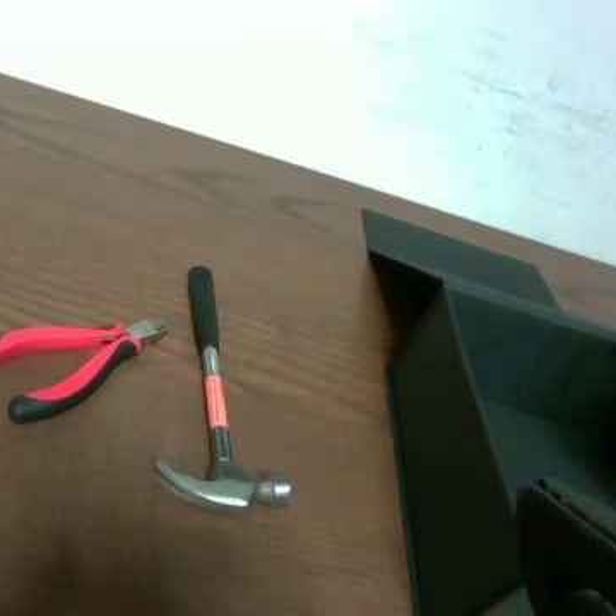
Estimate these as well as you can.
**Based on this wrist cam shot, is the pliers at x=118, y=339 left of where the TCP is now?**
yes

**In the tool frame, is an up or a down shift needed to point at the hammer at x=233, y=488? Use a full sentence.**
For pointing at the hammer at x=233, y=488, the required vertical shift in gripper coordinates is down.

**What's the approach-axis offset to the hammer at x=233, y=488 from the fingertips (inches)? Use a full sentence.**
The approach-axis offset between the TCP and the hammer at x=233, y=488 is 5.2 inches.

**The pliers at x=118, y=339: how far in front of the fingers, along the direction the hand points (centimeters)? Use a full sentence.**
Ignoring sideways offset, the pliers at x=118, y=339 is ahead of the fingertips along the tool axis by 20.6 centimeters.

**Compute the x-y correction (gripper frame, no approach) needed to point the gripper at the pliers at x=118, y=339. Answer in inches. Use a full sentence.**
To line the gripper up with the pliers at x=118, y=339 in its own frame, it should move 2.9 inches to the left and 3.2 inches down.

